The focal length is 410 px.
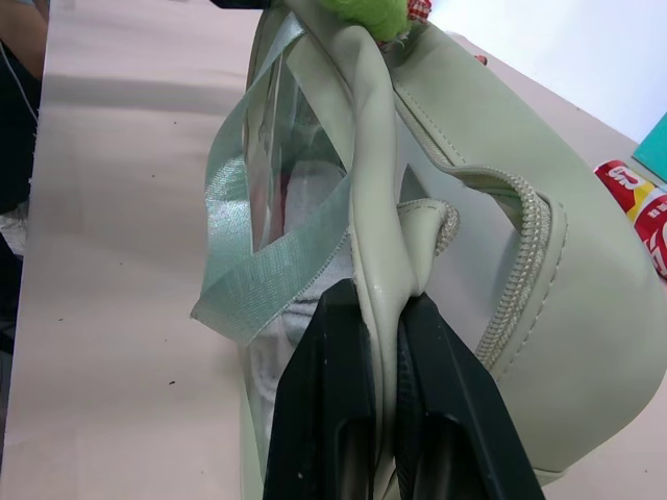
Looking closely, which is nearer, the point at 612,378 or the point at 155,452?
the point at 612,378

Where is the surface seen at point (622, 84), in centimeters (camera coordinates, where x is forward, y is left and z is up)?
(62.2, -45.4, 25.4)

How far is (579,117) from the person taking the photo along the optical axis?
64.8 centimetres

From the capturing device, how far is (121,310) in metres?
0.221

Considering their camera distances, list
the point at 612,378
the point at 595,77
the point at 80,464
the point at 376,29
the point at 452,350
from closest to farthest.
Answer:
the point at 452,350 < the point at 612,378 < the point at 376,29 < the point at 80,464 < the point at 595,77

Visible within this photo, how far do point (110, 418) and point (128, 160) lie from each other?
0.206 m

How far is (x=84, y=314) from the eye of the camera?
0.705 feet

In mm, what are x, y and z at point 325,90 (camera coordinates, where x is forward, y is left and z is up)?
(138, 0, 54)

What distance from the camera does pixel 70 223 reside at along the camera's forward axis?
259 mm

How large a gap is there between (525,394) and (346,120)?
0.091 meters

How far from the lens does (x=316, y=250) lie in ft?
0.351

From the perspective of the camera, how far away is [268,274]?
0.121 meters

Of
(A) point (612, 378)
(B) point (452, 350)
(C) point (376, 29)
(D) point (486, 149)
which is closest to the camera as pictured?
(B) point (452, 350)

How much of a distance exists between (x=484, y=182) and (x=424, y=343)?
0.051m

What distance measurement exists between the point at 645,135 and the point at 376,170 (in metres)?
0.710

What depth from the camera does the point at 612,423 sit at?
9.4 centimetres

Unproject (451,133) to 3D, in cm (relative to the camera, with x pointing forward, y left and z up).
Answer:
(11.5, -3.5, 3.3)

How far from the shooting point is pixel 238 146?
18.7cm

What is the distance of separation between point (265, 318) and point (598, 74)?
2.482ft

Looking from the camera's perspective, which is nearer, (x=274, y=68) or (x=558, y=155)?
(x=558, y=155)

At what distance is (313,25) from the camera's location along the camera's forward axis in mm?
139

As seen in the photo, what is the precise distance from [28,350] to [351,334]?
19.6 centimetres

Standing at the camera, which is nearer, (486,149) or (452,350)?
(452,350)
